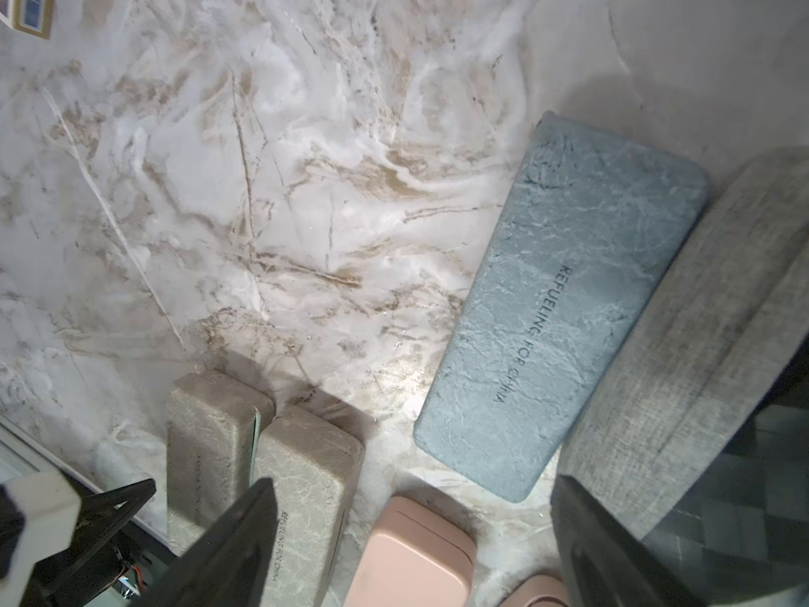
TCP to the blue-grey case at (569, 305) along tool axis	63 mm
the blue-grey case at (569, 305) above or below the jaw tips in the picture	above
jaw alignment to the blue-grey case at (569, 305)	right by 62 mm; up by 24 mm
